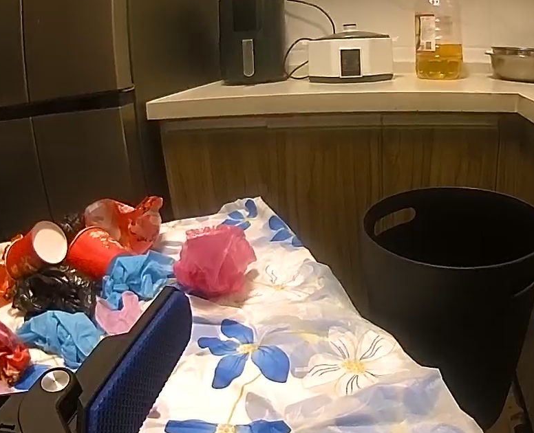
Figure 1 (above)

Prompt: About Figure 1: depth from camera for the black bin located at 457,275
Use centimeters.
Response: 36.3 cm

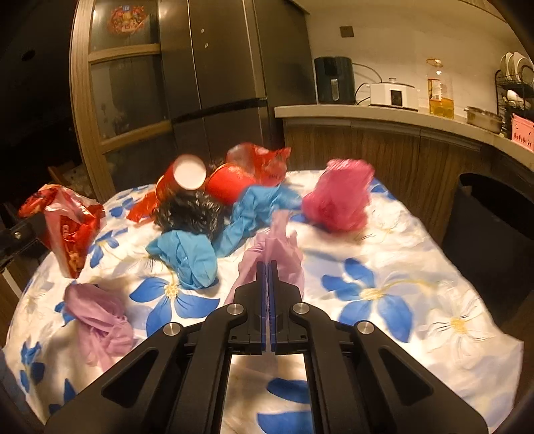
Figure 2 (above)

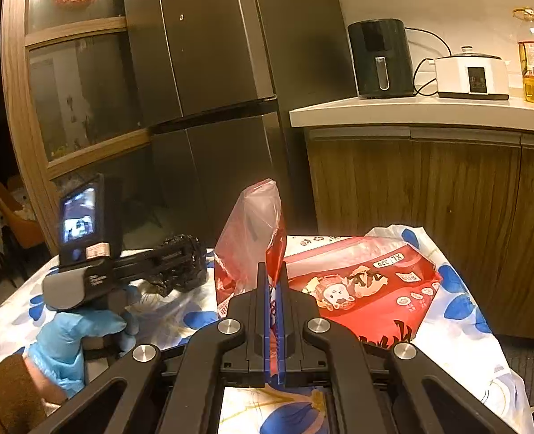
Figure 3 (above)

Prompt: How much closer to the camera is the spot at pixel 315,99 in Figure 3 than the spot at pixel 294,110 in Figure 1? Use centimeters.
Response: 16.5 cm

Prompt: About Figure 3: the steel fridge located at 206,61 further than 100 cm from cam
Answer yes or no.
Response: No

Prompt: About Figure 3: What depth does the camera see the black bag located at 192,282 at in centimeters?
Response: 31.9 cm

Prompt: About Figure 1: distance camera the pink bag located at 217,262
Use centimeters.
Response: 45.0 cm

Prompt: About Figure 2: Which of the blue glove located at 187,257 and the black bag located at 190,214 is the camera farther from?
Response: The black bag

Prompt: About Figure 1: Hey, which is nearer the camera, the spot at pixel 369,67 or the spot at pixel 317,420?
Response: The spot at pixel 317,420

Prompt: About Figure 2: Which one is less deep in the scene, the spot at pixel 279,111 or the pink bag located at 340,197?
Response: The pink bag located at 340,197

